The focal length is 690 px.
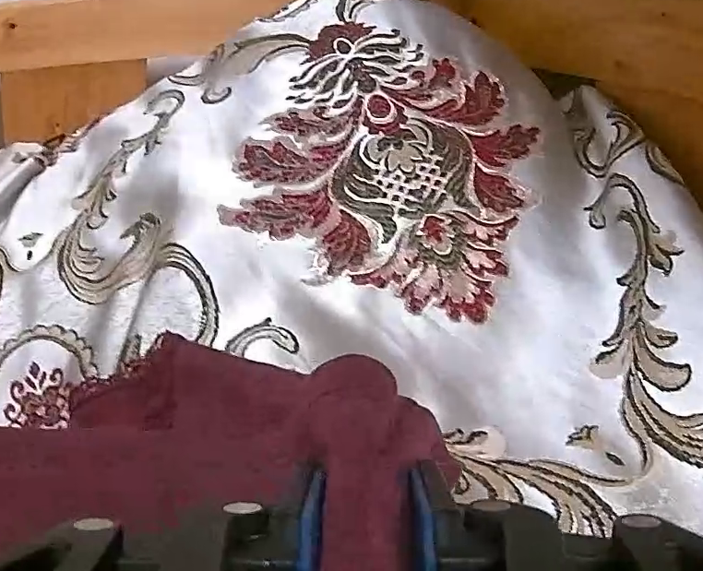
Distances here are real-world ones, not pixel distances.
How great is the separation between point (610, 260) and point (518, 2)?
24.9 cm

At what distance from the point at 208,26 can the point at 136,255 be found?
0.27 m

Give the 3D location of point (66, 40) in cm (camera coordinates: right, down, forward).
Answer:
(-22.0, -19.1, 47.5)

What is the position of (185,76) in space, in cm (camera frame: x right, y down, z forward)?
(-11.2, -14.2, 43.9)

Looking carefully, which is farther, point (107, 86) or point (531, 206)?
point (107, 86)

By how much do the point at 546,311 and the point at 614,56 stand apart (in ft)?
0.55

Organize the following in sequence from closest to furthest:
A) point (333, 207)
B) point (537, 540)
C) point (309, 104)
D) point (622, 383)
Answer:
1. point (537, 540)
2. point (622, 383)
3. point (333, 207)
4. point (309, 104)

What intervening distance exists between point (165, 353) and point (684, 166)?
25.5cm

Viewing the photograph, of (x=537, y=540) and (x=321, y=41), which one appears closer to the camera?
(x=537, y=540)

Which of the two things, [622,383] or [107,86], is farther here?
[107,86]

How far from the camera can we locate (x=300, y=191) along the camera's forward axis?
31.4 cm

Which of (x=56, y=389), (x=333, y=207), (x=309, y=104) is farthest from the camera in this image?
(x=309, y=104)

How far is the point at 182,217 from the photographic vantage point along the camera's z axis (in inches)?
12.20

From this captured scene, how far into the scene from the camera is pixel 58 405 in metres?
0.27

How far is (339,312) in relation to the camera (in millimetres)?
278

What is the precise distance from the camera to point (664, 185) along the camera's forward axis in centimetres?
27.9

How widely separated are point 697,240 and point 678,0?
5.21 inches

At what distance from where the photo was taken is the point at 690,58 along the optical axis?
290mm

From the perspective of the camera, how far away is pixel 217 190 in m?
0.31

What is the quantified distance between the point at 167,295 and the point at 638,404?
0.619 ft

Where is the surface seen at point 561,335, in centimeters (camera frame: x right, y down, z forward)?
(8.6, 2.0, 27.1)

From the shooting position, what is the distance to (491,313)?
28.6cm

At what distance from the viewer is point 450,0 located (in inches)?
19.85
